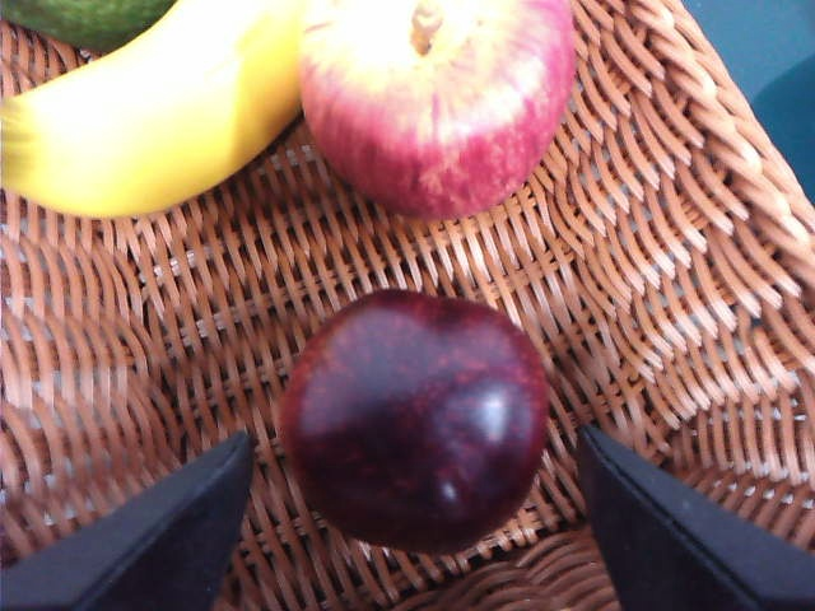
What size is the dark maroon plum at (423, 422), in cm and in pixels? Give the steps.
True size ≈ 5.4 cm
Endpoints: (282, 401), (542, 441)
Apparent size = √((542 - 282)² + (441 - 401)²) = 263 px
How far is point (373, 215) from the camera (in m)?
0.188
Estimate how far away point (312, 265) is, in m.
0.185
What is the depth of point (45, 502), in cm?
12.4
